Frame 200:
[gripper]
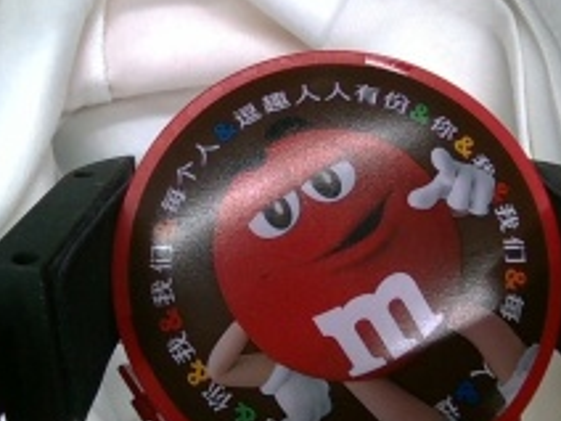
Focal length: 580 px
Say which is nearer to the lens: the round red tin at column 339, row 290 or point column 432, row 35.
the round red tin at column 339, row 290

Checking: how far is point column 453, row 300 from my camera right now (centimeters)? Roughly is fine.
Roughly 7 cm from the viewpoint.

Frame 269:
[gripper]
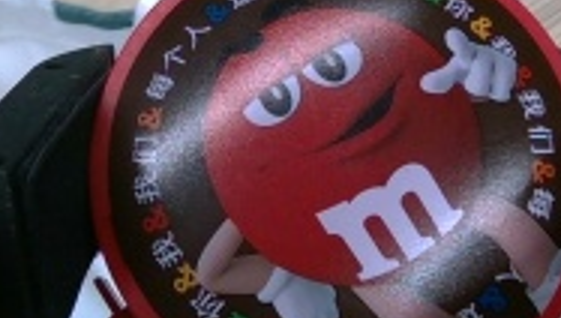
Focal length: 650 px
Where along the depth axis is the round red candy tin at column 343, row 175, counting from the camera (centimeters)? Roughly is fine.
7 cm, roughly.

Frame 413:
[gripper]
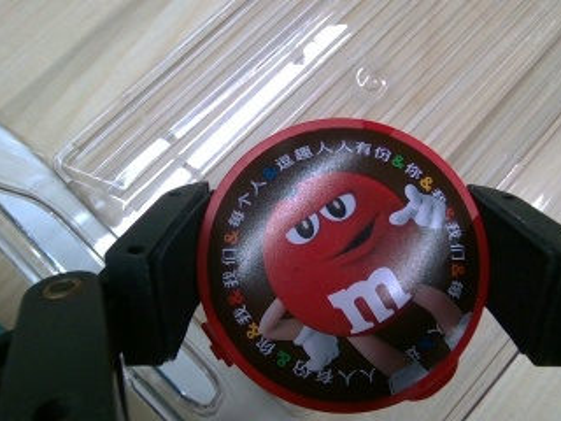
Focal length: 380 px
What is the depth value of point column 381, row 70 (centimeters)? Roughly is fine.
Approximately 18 cm.

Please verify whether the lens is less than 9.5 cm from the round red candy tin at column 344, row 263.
Yes

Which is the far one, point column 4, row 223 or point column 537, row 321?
Looks like point column 4, row 223.

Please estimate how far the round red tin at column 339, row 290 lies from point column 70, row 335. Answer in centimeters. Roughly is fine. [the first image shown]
It's about 3 cm.

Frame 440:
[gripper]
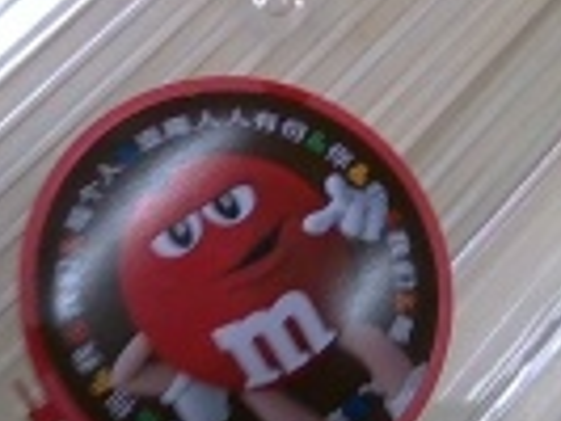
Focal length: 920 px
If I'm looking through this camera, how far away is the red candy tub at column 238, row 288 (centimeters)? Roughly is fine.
The camera is 14 cm from the red candy tub at column 238, row 288.

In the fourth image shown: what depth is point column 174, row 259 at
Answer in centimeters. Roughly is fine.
Looks like 13 cm.

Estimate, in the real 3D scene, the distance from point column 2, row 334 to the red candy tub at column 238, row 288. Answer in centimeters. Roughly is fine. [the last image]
Approximately 9 cm.

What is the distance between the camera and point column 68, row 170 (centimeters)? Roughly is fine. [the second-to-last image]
Point column 68, row 170 sits about 17 cm away.

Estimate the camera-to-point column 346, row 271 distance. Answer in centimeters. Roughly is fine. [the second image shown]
It's about 7 cm away.

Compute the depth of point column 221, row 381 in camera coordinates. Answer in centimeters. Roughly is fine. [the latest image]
Around 13 cm.

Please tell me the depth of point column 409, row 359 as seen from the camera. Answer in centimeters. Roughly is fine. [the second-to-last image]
I'd estimate 7 cm.

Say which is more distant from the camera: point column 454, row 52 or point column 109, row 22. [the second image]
Point column 109, row 22 lies farther out.

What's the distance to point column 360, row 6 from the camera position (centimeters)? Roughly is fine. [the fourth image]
About 24 cm from the camera.

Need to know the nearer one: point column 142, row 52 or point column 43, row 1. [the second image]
Point column 142, row 52 is nearer.

